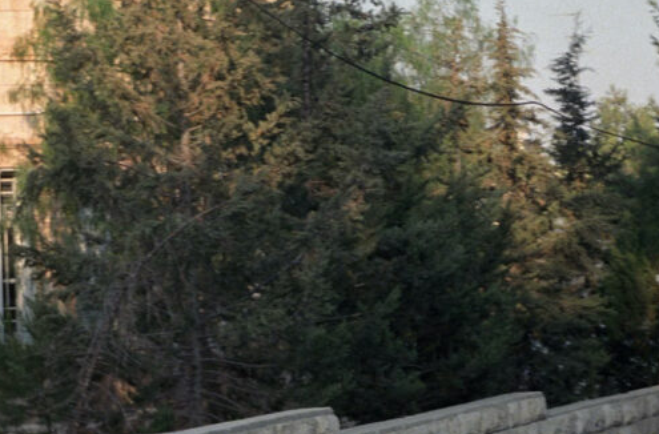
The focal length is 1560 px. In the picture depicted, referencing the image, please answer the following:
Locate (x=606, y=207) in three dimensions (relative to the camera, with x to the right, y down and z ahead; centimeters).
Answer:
(481, -17, 2687)

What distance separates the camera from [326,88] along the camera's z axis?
18580mm

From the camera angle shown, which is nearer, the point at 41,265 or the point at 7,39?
the point at 41,265

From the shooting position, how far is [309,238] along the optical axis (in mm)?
15812

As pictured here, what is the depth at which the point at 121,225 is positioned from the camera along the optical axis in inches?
610

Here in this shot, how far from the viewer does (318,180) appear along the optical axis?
59.8 feet

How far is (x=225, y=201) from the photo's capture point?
1505 centimetres

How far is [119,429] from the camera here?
14318 millimetres

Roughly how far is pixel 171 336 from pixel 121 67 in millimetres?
3120

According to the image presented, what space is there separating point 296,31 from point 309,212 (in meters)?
2.57

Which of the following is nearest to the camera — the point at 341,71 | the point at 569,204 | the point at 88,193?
the point at 88,193

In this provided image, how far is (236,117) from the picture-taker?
16.4 m

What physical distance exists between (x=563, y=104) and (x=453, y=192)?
8.73 m

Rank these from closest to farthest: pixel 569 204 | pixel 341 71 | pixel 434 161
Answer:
1. pixel 341 71
2. pixel 434 161
3. pixel 569 204

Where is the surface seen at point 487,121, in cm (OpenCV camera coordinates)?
(283, -170, 2771)

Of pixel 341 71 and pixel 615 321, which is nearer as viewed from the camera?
pixel 341 71

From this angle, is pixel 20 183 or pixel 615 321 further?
pixel 615 321

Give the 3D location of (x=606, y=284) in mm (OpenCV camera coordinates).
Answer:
(4881, 1186, 27249)

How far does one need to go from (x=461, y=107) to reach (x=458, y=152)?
438 centimetres

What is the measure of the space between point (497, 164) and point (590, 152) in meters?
2.13

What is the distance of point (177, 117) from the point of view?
16314 mm

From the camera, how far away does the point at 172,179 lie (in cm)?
1525

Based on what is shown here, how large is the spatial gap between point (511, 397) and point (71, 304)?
4.76 metres
